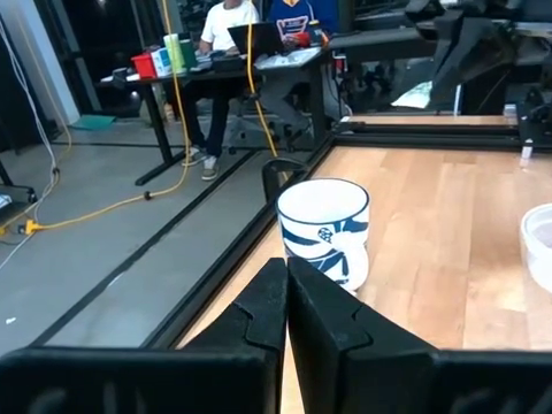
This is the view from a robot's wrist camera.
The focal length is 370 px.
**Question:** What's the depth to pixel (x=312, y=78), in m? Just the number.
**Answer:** 2.201

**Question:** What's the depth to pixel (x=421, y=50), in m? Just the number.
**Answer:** 0.941

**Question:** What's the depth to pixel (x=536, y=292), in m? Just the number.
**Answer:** 0.362

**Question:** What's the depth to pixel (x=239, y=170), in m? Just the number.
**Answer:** 2.882

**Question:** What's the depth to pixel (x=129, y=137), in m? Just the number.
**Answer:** 4.123

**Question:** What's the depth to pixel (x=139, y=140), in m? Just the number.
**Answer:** 3.935

